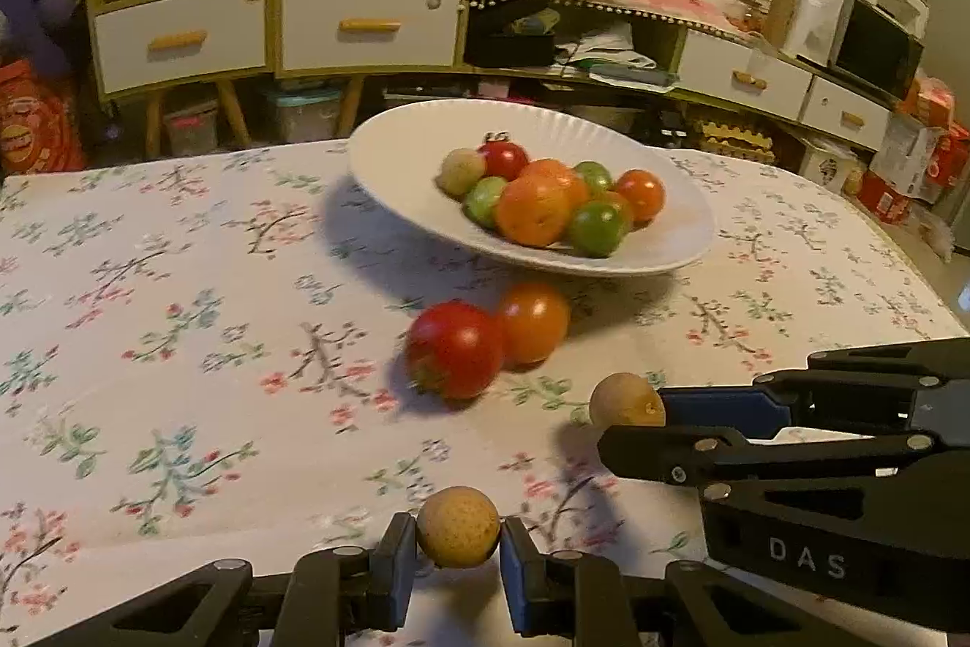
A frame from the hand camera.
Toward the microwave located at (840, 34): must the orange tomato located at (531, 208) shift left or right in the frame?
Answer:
right
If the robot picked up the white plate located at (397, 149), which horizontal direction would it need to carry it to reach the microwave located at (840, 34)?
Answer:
right
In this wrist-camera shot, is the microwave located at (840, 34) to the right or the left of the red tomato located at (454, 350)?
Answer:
right
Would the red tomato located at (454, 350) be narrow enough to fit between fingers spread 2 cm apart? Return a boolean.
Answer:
False
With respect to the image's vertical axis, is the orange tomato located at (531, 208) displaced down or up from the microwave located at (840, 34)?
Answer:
down
